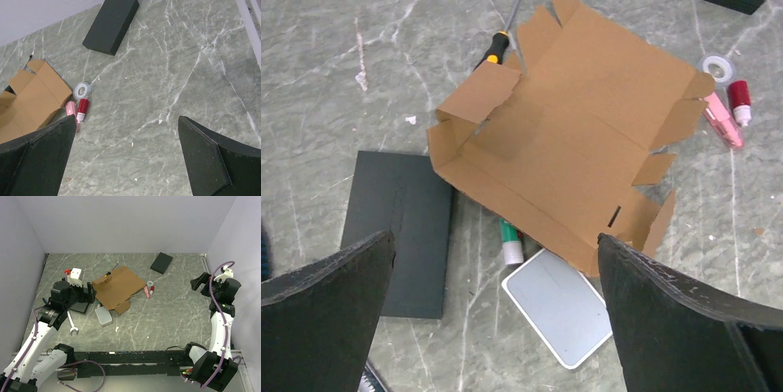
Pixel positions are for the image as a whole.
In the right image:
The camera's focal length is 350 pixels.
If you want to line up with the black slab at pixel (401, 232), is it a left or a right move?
left
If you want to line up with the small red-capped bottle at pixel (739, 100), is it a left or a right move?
right
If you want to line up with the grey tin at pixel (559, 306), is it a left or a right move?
right
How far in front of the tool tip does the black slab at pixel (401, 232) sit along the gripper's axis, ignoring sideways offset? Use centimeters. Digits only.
10.6
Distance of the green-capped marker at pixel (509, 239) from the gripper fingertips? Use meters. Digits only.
0.204
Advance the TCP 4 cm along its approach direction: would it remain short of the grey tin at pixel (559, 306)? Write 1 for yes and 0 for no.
1
